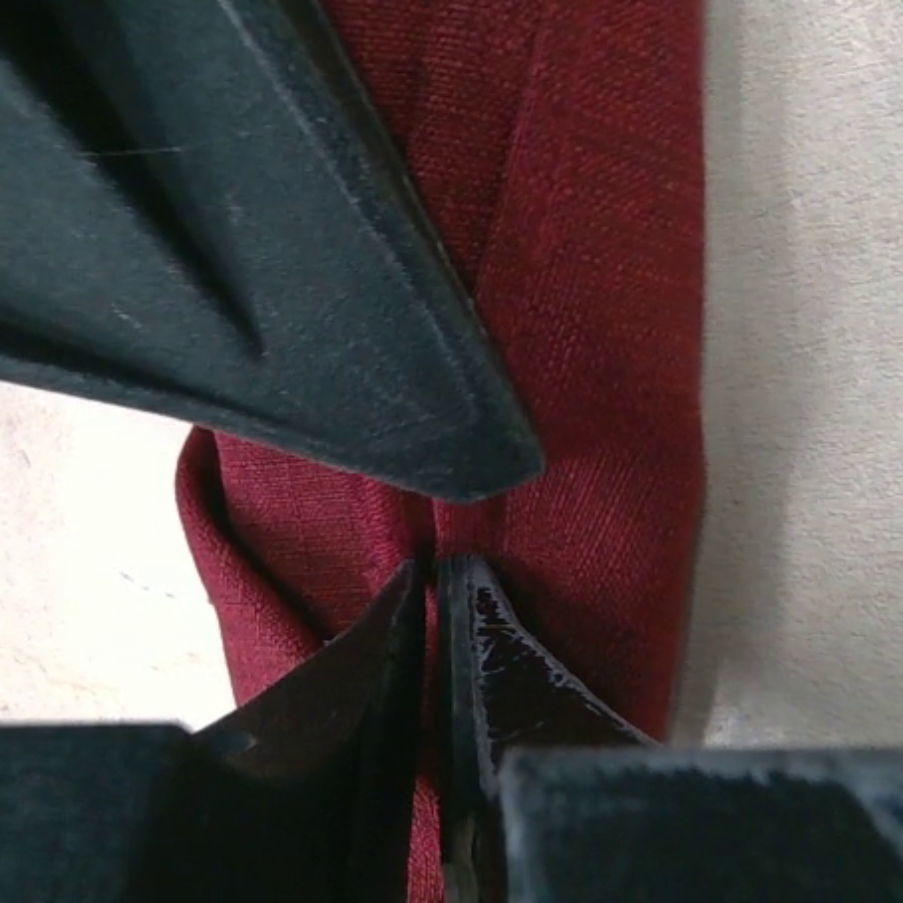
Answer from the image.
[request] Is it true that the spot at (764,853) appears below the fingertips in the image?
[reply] Yes.
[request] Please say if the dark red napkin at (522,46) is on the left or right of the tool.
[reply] The answer is right.
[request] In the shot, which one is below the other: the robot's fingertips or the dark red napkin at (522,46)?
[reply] The robot's fingertips appear below the dark red napkin at (522,46) in the shot.
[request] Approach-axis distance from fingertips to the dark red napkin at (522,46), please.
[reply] That'd be 3.3 cm.
